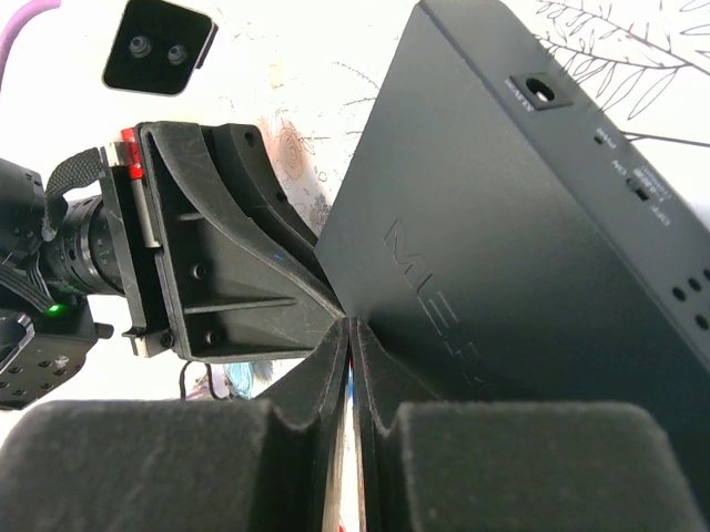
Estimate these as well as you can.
Out of the point at (454, 139) and the point at (185, 302), the one further from the camera is the point at (185, 302).
In this image, the depth of the point at (52, 348) is roughly 9 in.
The distance from the point at (668, 314) to the point at (185, 302) is 6 in.
The point at (374, 152) sits 5 in from the camera.
Looking at the point at (257, 215) and the point at (668, 314), the one further back is the point at (257, 215).
The 3D distance between the point at (374, 152) and the point at (52, 348) comes to 9 in.
From the viewpoint of this photo, the point at (123, 191) is 7 in away.
